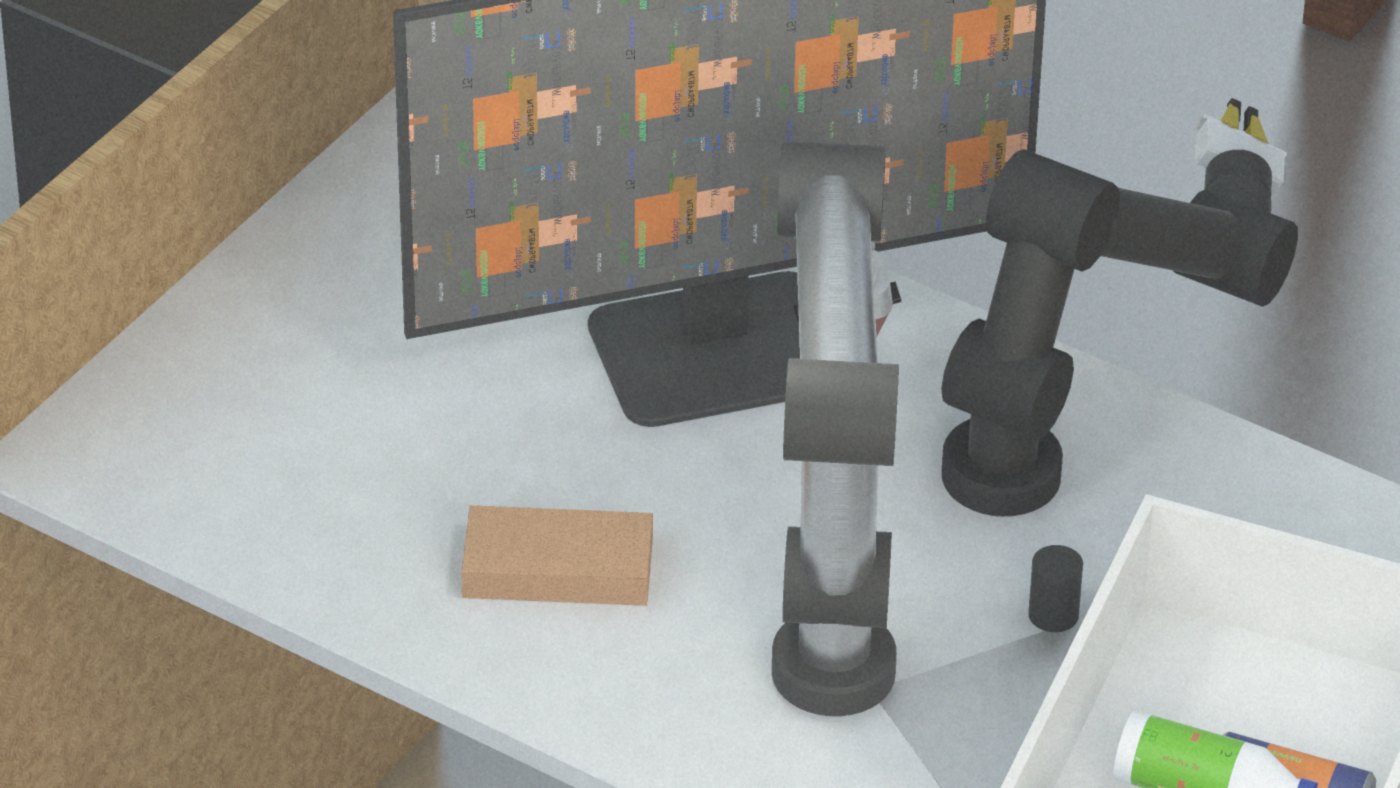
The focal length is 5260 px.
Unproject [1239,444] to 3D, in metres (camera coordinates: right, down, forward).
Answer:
(0.491, 0.046, 4.796)

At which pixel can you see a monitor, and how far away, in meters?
(683, 164), 4.714 meters

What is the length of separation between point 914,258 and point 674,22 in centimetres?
183.4

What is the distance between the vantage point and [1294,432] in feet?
20.275

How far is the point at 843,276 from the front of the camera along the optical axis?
435.4 cm

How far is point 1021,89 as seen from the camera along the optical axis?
4.773 metres

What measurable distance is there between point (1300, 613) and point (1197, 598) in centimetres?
9.4

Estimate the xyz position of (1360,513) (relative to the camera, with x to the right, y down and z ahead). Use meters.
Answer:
(0.593, 0.107, 4.729)

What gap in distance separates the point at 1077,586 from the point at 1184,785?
0.887 feet

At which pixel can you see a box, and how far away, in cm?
[557, 555], 462.8 cm

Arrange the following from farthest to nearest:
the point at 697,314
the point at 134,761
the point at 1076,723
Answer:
the point at 134,761, the point at 697,314, the point at 1076,723

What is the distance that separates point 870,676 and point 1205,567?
1.031 feet

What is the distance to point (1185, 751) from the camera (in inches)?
172.23

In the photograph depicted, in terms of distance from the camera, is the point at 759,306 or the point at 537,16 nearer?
the point at 537,16

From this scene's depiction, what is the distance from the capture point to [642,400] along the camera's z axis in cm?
481.7

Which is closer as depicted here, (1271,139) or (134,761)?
(134,761)

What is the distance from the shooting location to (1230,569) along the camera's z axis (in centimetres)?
457.1

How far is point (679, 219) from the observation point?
475.5cm

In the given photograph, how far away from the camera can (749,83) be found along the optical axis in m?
4.674
